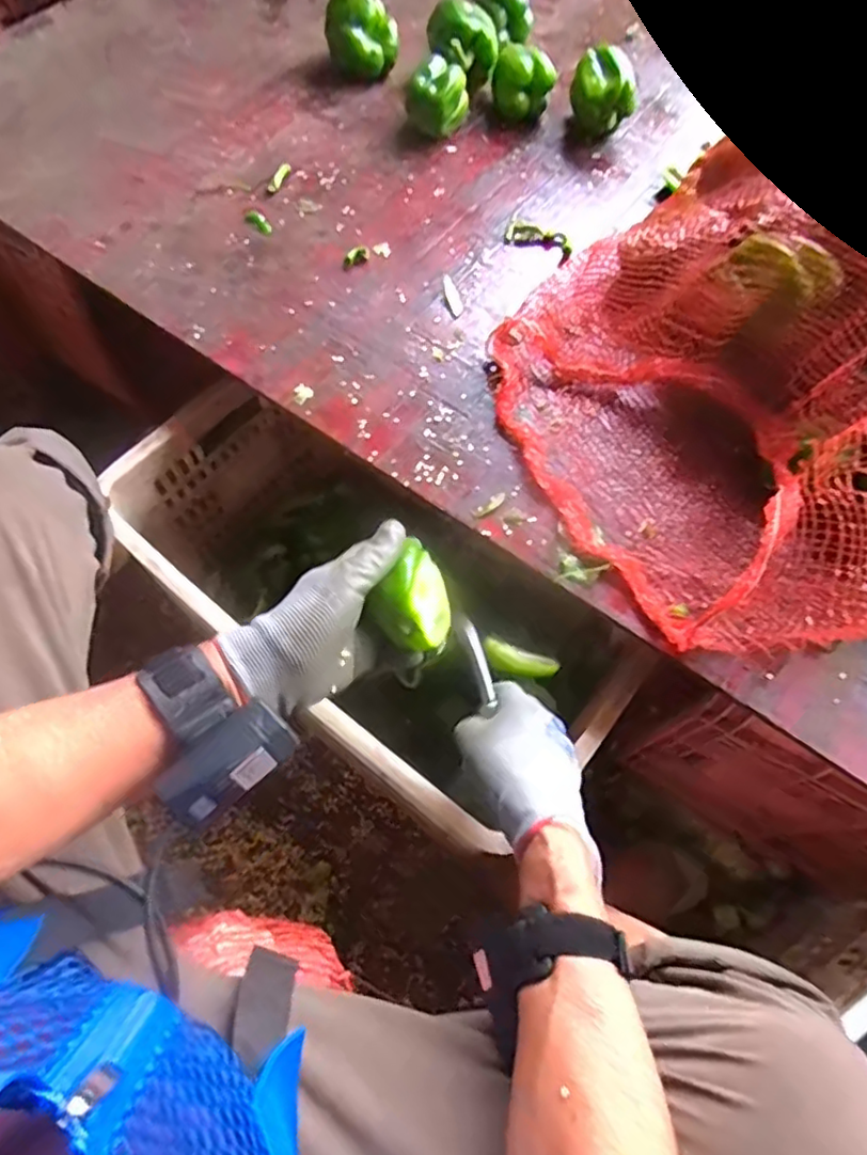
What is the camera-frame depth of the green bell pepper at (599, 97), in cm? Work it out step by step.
Edges: (603, 43), (603, 138)
True size across the line of sight ≈ 11.0 cm
Size in pixels = 138 - 43 = 95 px
Focal length ≈ 660 px
Distance = focal length × true size / size in pixels = 660 × 11.0 / 95 = 76.4 cm
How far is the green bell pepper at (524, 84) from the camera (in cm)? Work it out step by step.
Edges: (519, 43), (519, 125)
True size across the line of sight ≈ 9.6 cm
Size in pixels = 125 - 43 = 82 px
Distance = focal length × true size / size in pixels = 660 × 9.6 / 82 = 77.3 cm
